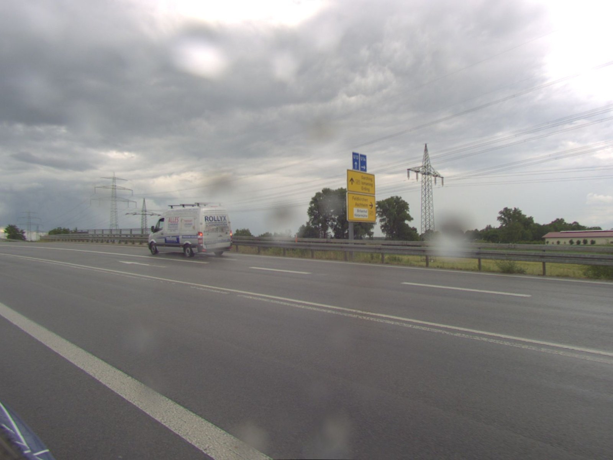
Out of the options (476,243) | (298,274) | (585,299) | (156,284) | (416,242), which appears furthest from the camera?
(416,242)

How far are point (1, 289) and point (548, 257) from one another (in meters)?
15.8

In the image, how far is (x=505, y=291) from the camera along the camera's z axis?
8555 millimetres

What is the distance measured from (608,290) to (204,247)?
15.1 m

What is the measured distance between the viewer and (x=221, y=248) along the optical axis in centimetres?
1749

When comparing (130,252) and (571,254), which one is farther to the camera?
(130,252)

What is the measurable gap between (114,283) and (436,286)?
9.00m

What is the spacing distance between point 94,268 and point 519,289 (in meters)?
15.8

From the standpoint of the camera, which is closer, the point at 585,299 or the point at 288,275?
the point at 585,299

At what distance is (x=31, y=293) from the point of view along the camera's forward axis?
9.55 meters

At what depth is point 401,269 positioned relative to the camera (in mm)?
13468

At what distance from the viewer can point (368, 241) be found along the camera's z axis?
1653 cm

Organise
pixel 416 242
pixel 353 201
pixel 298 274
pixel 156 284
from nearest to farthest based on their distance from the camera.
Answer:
pixel 156 284, pixel 298 274, pixel 416 242, pixel 353 201

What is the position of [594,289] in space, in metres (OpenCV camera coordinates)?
(6.72, 1.35, 8.81)

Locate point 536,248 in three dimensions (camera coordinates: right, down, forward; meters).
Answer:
(7.38, 0.60, 12.15)

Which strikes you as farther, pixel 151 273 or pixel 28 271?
pixel 28 271

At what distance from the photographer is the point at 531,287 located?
29.9ft

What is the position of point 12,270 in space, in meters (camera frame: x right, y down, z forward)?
(-12.12, 1.61, 15.96)

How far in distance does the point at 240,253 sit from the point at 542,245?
39.9 ft

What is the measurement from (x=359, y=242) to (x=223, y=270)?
6.11m

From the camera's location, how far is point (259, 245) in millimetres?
20990

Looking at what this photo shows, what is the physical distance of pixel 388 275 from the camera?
11.9 meters

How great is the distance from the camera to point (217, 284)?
34.2 ft
